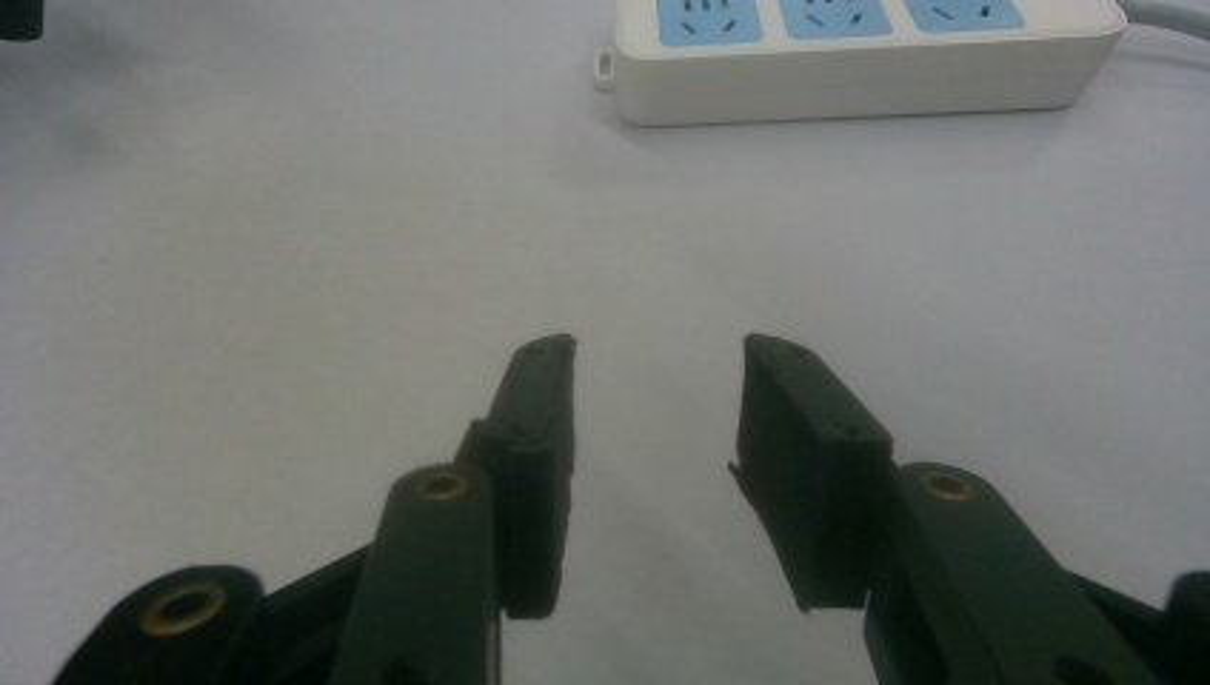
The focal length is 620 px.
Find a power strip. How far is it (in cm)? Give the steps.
Location: (871, 55)
Edges: (595, 62), (1102, 62)
Apparent size = 1102 − 595 = 507 px
Real size ≈ 17.6 cm
Depth = focal length × real size ÷ apparent size = 620 × 17.6 ÷ 507 = 21.5 cm
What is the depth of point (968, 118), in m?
0.221
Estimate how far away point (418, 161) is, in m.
0.227
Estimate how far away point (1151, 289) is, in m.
0.178
